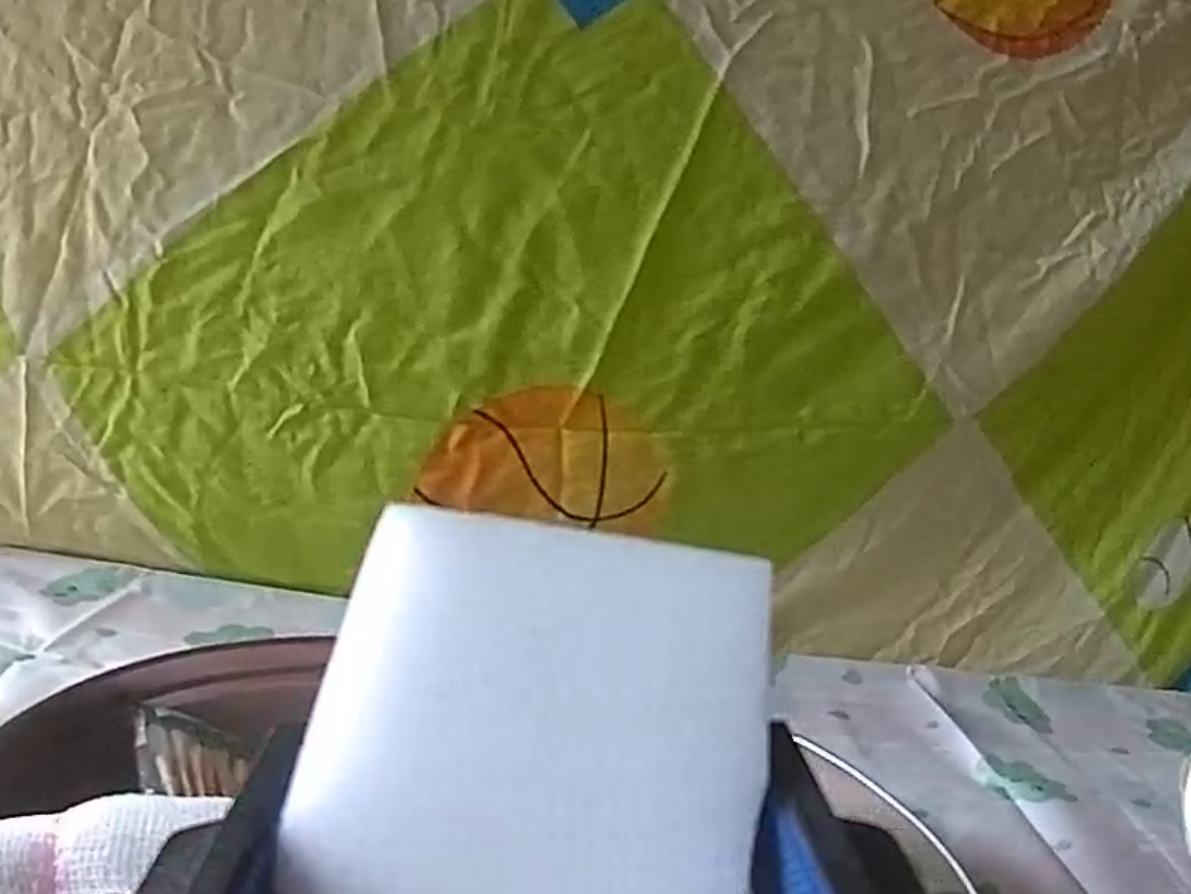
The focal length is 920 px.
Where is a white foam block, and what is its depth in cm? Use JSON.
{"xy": [534, 761], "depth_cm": 10.0}
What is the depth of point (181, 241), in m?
0.473
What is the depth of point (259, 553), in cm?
53.0
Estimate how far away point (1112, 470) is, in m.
0.534
